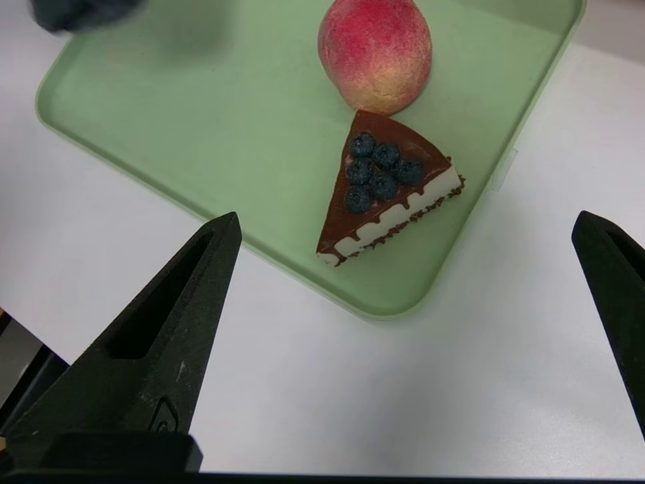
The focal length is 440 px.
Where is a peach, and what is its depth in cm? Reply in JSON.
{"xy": [374, 44], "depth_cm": 24.4}
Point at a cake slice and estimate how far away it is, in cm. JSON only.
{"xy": [398, 177], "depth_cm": 24.2}
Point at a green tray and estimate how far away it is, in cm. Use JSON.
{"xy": [189, 93], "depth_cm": 34.8}
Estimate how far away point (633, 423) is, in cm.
23.4
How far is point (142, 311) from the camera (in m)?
0.083
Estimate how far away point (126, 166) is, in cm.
34.6
